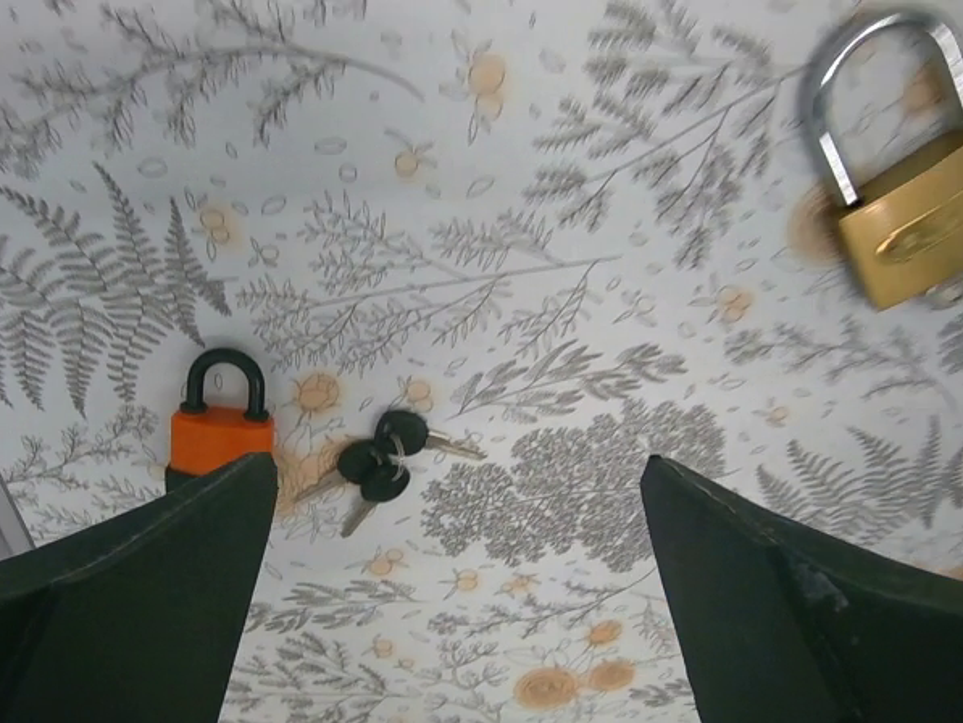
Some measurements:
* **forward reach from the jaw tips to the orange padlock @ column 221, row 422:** 0.079 m
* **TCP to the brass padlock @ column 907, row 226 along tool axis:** 0.128 m
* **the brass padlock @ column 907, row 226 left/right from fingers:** 0.176 m to the right
